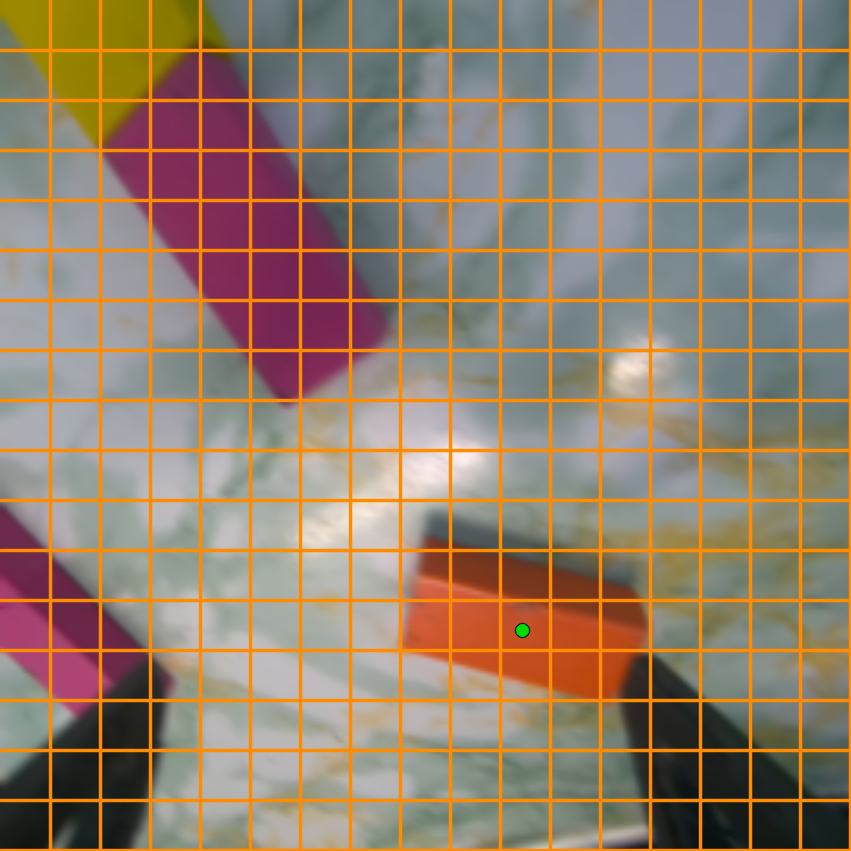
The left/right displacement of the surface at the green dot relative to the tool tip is 3.6 cm right.
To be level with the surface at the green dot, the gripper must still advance 2.6 cm.
